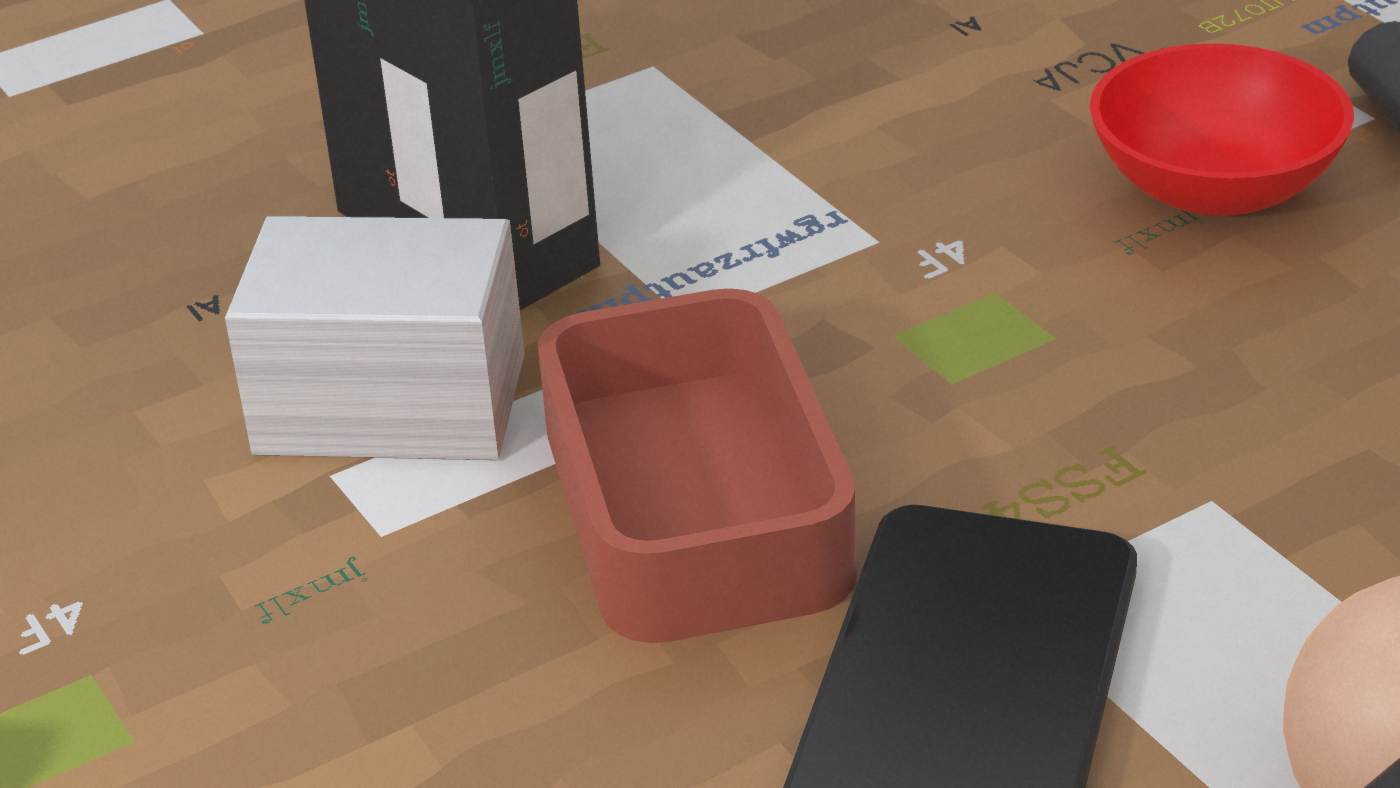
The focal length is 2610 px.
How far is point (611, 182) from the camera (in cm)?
84.0
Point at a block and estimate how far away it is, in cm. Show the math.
Pixel: (378, 337)
Edge pixels: (229, 336), (522, 339)
Size in pixels = √((522 − 229)² + (339 − 336)²) = 293 px
True size ≈ 8.6 cm
Distance from the camera = focal length × true size ÷ size in pixels = 2610 × 8.6 ÷ 293 = 76.6 cm
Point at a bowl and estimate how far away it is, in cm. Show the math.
Pixel: (1220, 125)
Edge pixels: (1096, 129), (1350, 129)
Size in pixels = 1350 − 1096 = 254 px
True size ≈ 7.6 cm
Distance from the camera = focal length × true size ÷ size in pixels = 2610 × 7.6 ÷ 254 = 78.1 cm
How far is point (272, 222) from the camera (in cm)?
74.0
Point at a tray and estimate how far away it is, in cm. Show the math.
Pixel: (696, 460)
Edge pixels: (563, 489), (833, 436)
Size in pixels = √((833 − 563)² + (489 − 436)²) = 275 px
True size ≈ 7.3 cm
Distance from the camera = focal length × true size ÷ size in pixels = 2610 × 7.3 ÷ 275 = 69.3 cm
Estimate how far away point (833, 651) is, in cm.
64.9
